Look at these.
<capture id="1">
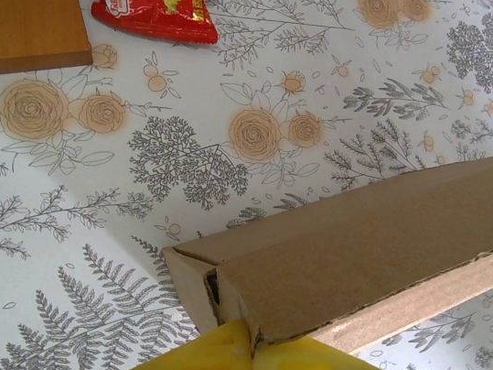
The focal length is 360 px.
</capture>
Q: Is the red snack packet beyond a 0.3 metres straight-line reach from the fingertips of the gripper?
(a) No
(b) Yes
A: (a)
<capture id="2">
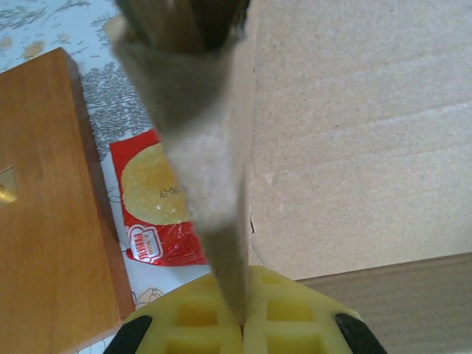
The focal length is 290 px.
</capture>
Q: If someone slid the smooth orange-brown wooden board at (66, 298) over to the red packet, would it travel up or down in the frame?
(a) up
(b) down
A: (a)
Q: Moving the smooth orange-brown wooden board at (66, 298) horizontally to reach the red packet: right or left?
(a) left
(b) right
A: (b)
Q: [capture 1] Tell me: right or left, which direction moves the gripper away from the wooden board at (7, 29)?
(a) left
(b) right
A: (b)
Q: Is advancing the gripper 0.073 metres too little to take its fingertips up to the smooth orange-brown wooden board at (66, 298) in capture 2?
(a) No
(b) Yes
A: (a)
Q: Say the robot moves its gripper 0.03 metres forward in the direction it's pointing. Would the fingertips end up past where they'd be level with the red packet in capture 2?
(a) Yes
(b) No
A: (b)
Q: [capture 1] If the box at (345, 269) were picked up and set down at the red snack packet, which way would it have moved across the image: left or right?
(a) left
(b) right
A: (a)
